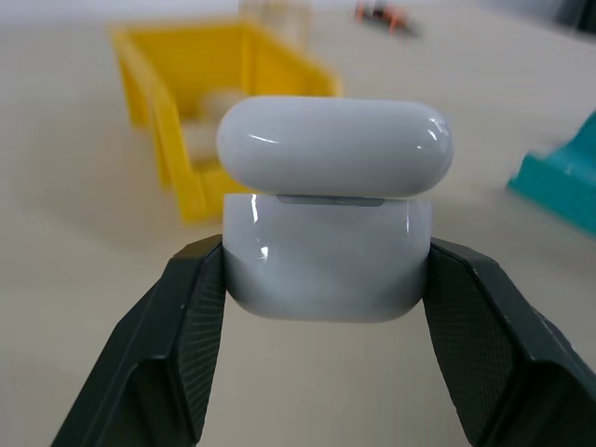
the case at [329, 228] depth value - 0.09 meters
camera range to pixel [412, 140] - 0.08 meters
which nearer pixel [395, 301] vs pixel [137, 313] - pixel [137, 313]
